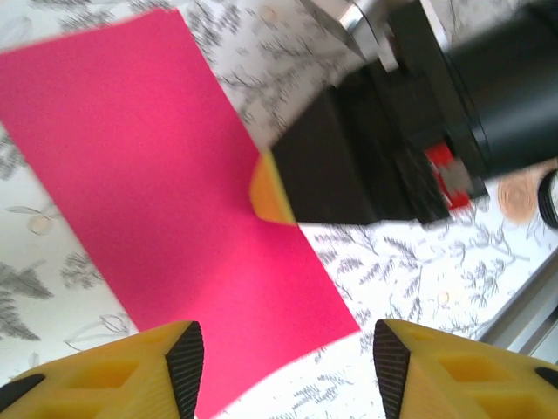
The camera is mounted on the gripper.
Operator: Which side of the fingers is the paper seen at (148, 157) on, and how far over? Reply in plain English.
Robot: Measured sideways from the fingers, the position of the paper is 0.069 metres left.
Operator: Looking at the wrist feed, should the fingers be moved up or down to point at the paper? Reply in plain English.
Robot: In the camera picture, the vertical way to aim at the paper is up.
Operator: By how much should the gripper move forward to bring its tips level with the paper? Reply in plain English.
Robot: In the gripper's forward direction, the gap from the tips to the paper measures 0.093 metres.
